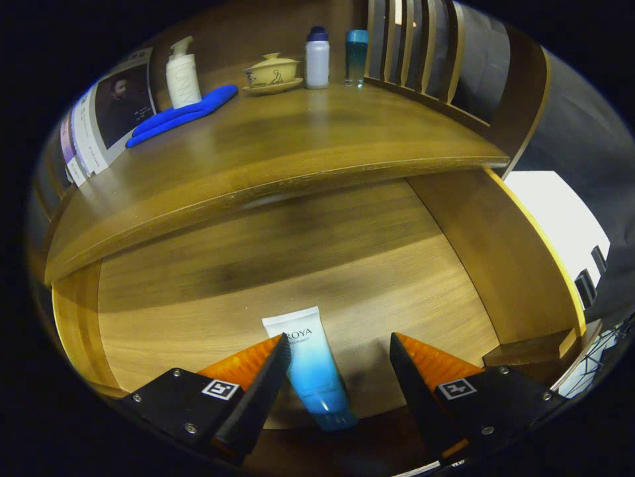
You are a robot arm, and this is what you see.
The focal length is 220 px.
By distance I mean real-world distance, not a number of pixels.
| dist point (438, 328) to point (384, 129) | 19.0cm |
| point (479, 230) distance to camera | 15.5cm |
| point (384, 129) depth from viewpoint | 13.2cm |
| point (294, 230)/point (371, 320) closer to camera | Point (371, 320) |
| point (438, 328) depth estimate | 15.2cm |
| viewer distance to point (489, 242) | 14.4cm |
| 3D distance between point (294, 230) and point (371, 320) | 12.3cm |
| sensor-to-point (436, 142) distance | 12.0cm |
